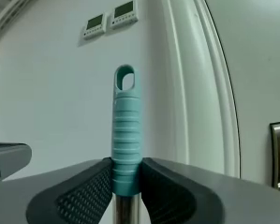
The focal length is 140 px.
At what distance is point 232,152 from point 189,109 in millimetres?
107

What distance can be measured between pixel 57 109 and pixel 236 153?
469mm

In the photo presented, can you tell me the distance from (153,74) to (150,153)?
16.4cm

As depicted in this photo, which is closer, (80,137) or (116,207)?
(116,207)

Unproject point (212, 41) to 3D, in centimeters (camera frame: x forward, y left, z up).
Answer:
(26.1, -15.6, 14.2)

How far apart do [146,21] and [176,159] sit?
1.106 ft

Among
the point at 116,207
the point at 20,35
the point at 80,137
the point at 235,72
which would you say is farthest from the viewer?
the point at 20,35

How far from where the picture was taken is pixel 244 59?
0.236m

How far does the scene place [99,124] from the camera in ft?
1.095

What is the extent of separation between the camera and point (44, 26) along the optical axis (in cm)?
59.6

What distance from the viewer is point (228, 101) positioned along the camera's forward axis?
239 mm

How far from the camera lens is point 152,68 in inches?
12.06

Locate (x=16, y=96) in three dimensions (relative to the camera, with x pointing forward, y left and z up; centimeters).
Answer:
(56.7, 63.0, 5.8)

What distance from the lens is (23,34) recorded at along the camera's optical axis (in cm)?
74.1

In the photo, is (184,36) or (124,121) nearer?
(124,121)

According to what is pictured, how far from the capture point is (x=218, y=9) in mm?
265

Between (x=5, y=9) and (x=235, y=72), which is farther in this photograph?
(x=5, y=9)

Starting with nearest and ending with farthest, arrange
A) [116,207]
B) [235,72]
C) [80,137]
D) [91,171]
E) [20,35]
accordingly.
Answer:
[91,171], [116,207], [235,72], [80,137], [20,35]

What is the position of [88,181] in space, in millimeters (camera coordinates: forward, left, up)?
(75, 28, -40)

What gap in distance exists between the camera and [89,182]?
2.96 inches

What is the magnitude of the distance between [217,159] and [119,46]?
0.343 meters

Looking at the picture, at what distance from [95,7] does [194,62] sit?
1.461ft

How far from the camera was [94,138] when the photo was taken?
13.10 inches
